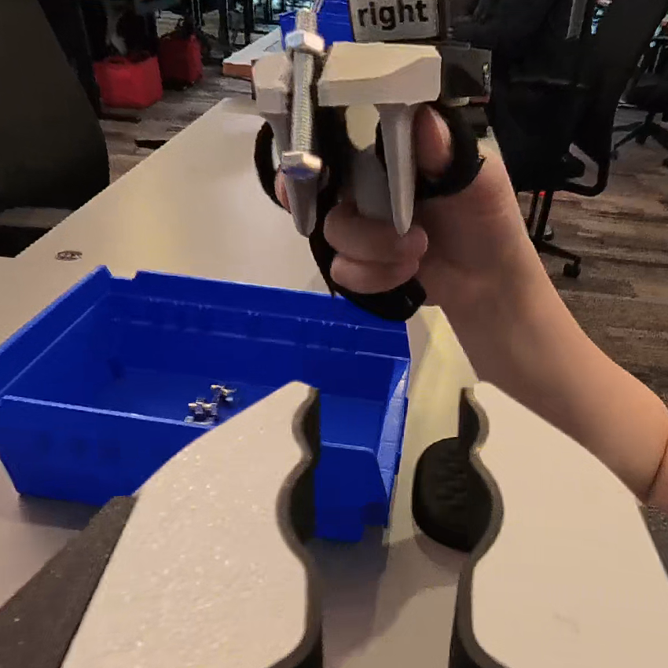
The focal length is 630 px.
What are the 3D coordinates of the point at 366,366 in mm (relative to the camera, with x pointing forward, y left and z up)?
(602, -33, -36)

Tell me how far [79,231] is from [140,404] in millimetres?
535

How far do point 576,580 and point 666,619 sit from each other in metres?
0.011

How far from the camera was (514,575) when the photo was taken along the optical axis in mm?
76

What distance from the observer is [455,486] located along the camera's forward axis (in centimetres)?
48.5

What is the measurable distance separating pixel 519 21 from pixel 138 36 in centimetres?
363.7

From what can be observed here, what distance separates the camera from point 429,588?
1.384 ft

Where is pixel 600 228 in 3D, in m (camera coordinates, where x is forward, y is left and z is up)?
(3.243, -1.379, 0.514)

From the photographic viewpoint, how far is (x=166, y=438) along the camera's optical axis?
424mm

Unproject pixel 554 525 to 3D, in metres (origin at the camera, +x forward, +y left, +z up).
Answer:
(0.084, -0.031, -0.028)

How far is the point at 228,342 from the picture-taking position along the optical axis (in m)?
0.619

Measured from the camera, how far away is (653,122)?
15.308ft

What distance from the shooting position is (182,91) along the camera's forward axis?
5.261m

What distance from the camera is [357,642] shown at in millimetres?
383

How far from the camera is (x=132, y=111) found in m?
4.658
